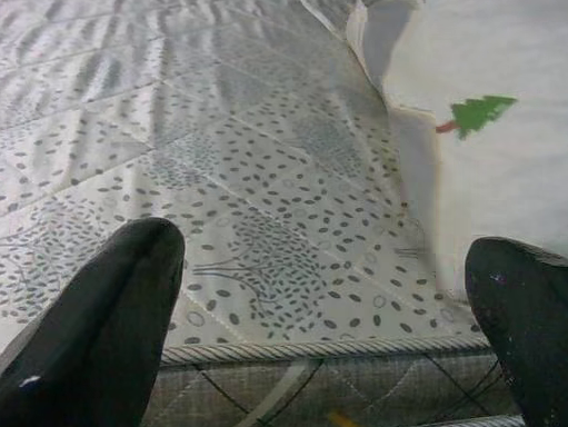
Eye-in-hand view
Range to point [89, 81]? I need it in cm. 47.9 centimeters
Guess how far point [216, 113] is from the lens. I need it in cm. 46.5 centimeters
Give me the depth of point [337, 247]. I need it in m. 0.341 meters
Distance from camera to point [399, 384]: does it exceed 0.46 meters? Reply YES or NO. NO
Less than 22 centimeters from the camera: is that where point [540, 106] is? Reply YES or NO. NO
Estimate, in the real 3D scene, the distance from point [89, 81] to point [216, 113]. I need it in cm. 14.0 centimeters
